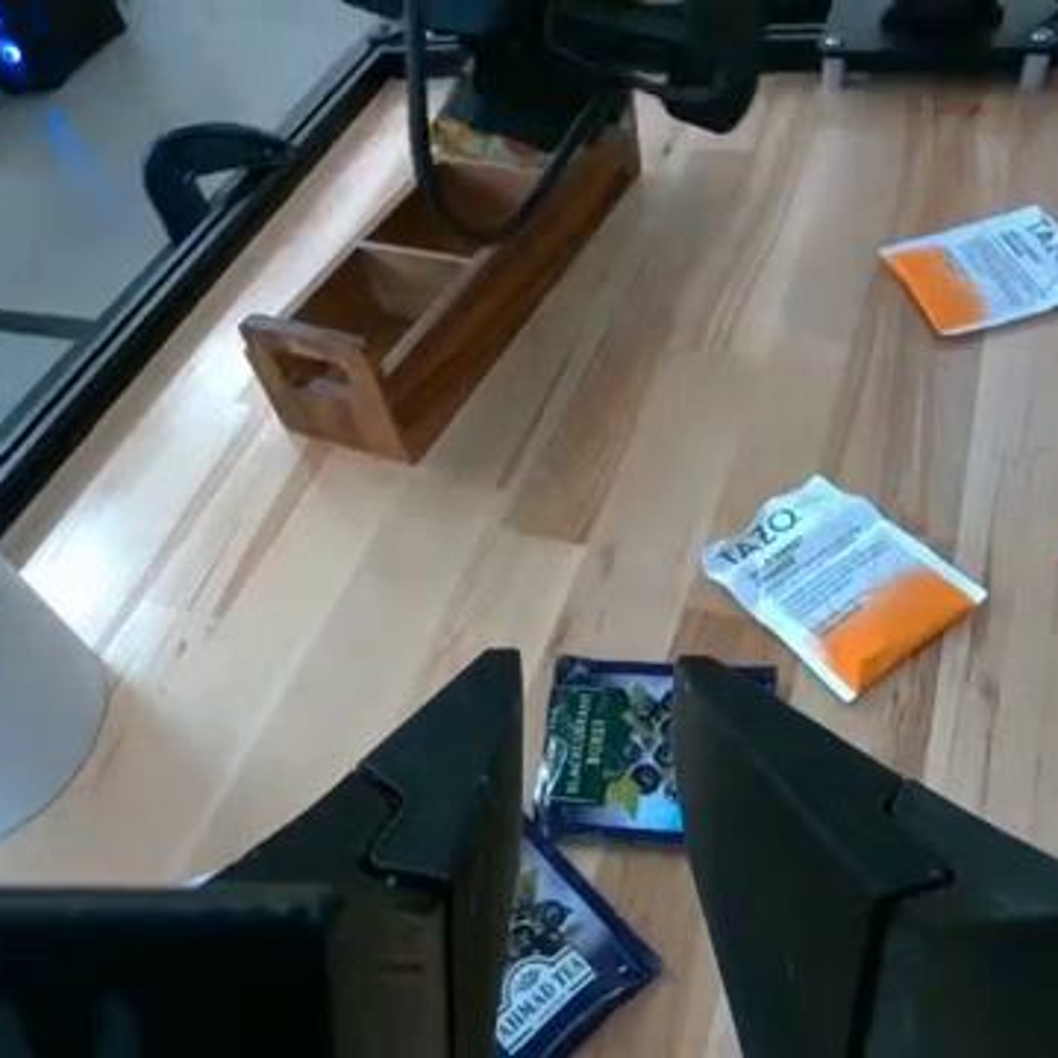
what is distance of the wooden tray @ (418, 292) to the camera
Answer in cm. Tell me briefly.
The depth at the wooden tray @ (418, 292) is 46 cm.
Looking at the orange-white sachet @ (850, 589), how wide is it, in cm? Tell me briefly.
The orange-white sachet @ (850, 589) measures 8 cm across.
